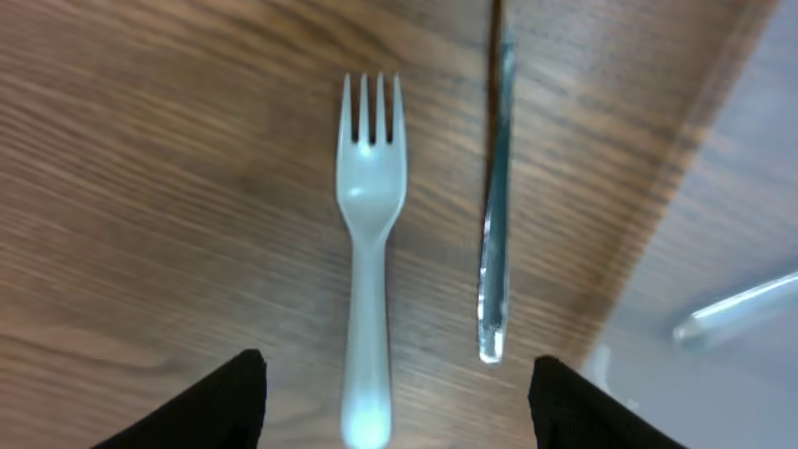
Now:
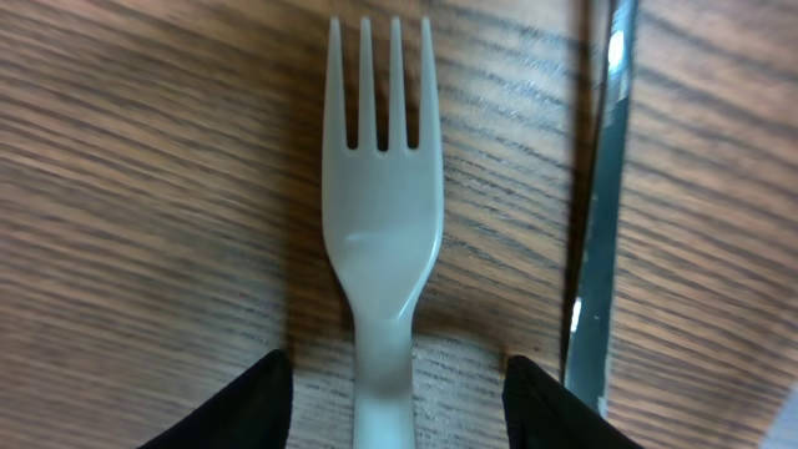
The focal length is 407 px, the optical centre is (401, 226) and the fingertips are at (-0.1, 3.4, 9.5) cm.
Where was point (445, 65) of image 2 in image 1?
[410, 96]
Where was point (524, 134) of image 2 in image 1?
[457, 137]
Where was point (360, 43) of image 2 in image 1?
[361, 85]
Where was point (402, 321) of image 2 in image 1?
[379, 245]
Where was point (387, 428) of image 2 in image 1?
[370, 308]
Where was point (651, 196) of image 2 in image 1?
[531, 177]
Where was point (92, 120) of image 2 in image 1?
[207, 119]
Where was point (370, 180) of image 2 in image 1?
[364, 159]
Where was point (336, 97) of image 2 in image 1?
[346, 114]
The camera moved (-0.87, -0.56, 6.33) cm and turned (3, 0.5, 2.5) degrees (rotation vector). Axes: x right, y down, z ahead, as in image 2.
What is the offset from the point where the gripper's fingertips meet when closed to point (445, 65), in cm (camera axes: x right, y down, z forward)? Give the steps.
Same point in image 1: (410, 96)
Lens distortion: small
Corrected for the turn = (410, 96) rotated by (-3, -0.5, -2.5) degrees = (401, 119)
Disparity in y = 119 - 65 = 54 px
Pixels from centre = 119 - 226 = -107 px
Depth = (focal length * move down - pixels from centre * move ahead) / disparity = (407 * (-0.56) - (-107) * 6.33) / 54 = (-227.92 - (-677.31)) / 54 = 449.39 / 54 = 8.3 cm
Right of the camera = (x - centre x) * depth / focal length = (445 - 401) * 8.3 / 407 = 0.9 cm
Down from the camera = (y - centre y) * depth / focal length = (65 - 226) * 8.3 / 407 = -3.3 cm
From the fingertips = (right, down, depth) - fingertips = (0.9, -3.3, 8.3) - (-0.1, 3.4, 9.5) = (1.0, -6.7, -1.2) cm
If I closed now, would that point be between the fingertips? no
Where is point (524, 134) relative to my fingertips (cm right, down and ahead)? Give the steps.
Same point in image 1: (457, 137)
Lens distortion: small
Corrected for the turn = (457, 137) rotated by (-3, -0.5, -2.5) degrees = (449, 157)
Disparity in x = 449 - 524 = -75 px
Pixels from centre = 449 - 401 = 48 px
Depth = (focal length * move right - pixels from centre * move ahead) / disparity = (407 * (-0.87) - 48 * 6.33) / (-75) = (-354.09 - 303.84) / (-75) = -657.93 / (-75) = 8.8 cm
Right of the camera = (x - centre x) * depth / focal length = (524 - 401) * 8.8 / 407 = 2.7 cm
Down from the camera = (y - centre y) * depth / focal length = (134 - 226) * 8.8 / 407 = -2.0 cm
From the fingertips = (right, down, depth) - fingertips = (2.7, -2.0, 8.8) - (-0.1, 3.4, 9.5) = (2.8, -5.4, -0.7) cm
If I closed now, would that point be between the fingertips? no
